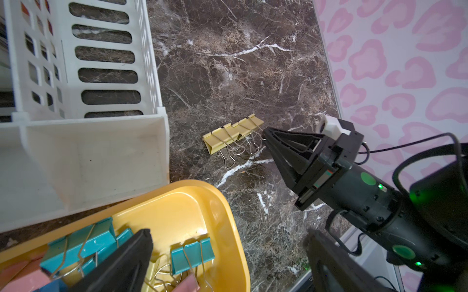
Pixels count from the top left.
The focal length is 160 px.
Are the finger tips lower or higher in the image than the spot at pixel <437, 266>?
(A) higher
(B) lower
A

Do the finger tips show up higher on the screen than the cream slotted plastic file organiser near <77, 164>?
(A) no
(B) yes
A

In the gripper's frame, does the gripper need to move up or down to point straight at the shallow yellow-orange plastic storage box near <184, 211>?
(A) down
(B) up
A

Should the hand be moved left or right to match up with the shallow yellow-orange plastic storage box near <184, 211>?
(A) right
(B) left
B

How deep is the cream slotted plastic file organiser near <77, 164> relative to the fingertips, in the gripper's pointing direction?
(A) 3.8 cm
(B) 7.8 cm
B

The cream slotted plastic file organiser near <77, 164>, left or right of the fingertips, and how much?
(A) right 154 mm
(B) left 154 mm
B

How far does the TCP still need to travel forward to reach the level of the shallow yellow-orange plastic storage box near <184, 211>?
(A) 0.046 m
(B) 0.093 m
B

